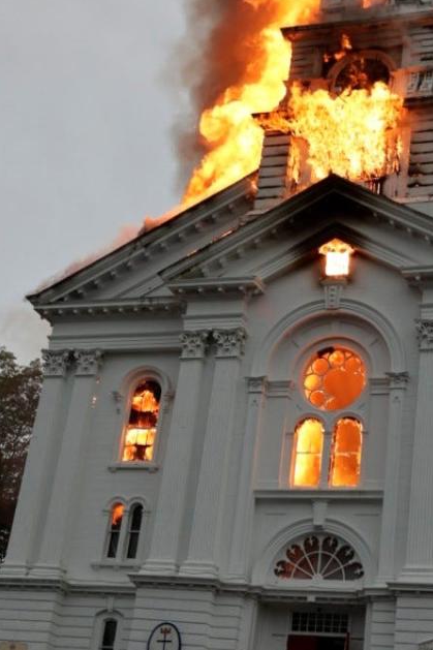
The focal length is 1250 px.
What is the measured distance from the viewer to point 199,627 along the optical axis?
1291 inches

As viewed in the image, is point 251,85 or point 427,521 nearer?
point 427,521

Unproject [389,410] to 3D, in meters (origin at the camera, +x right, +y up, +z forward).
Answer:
(4.65, -2.31, 33.91)

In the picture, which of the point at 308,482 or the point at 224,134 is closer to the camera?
the point at 308,482

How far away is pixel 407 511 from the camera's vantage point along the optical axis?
3227cm

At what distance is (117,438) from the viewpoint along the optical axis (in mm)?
37559

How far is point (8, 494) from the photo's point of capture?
54880mm

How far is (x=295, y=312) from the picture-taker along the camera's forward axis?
35.9 meters

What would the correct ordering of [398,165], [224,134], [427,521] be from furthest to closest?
[224,134], [398,165], [427,521]

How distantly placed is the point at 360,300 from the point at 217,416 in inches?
203

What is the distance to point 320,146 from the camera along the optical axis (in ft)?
128

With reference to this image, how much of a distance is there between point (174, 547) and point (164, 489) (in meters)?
1.74

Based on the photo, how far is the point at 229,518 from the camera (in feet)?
113

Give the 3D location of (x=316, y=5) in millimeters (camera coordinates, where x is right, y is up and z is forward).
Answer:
(3727, 11910, 46024)

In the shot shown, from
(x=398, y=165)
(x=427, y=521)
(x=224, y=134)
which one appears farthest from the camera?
(x=224, y=134)

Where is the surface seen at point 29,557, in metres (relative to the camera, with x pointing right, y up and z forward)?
(-5.26, -6.53, 36.39)

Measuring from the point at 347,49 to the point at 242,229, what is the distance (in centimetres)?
791

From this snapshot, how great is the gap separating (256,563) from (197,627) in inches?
92.9

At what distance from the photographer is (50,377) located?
128 feet

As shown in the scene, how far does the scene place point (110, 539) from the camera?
36429 millimetres

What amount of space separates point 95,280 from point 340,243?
8.03m

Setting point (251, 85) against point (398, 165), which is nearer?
point (398, 165)

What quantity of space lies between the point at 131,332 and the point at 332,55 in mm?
11128
